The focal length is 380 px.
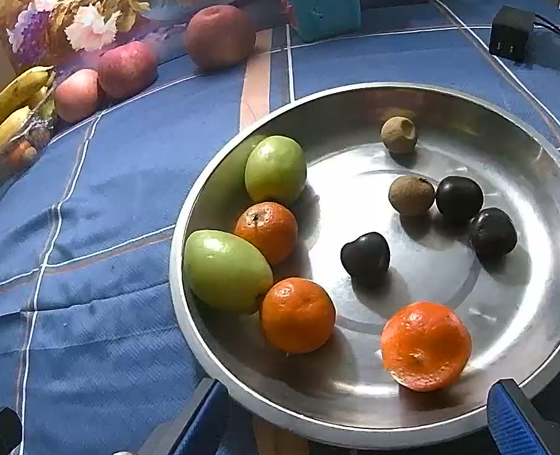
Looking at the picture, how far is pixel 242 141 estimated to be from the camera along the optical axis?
0.829 feet

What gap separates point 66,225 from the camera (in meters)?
0.312

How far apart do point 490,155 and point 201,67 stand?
1.037 ft

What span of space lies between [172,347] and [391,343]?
5.00 inches

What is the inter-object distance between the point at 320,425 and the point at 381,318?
72mm

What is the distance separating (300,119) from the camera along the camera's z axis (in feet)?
0.860

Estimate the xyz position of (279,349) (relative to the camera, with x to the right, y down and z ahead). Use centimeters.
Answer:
(-0.1, 6.1, 18.7)

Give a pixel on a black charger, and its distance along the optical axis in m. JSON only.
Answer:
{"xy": [511, 33], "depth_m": 0.279}

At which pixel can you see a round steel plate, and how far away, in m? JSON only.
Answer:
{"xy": [556, 179], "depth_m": 0.175}

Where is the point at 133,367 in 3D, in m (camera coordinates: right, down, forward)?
(-0.092, 0.080, 0.208)

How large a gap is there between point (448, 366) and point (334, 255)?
0.316ft

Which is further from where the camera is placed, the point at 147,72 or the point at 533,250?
the point at 147,72

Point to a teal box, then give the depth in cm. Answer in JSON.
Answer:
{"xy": [322, 5], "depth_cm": 35.8}

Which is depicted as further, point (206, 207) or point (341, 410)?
point (206, 207)

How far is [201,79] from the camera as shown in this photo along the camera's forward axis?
391mm

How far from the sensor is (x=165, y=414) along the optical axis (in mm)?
185

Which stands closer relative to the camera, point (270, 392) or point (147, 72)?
point (270, 392)

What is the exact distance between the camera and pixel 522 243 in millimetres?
184

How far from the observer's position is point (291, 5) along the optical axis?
1.196ft

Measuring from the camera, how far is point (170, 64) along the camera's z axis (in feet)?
1.511
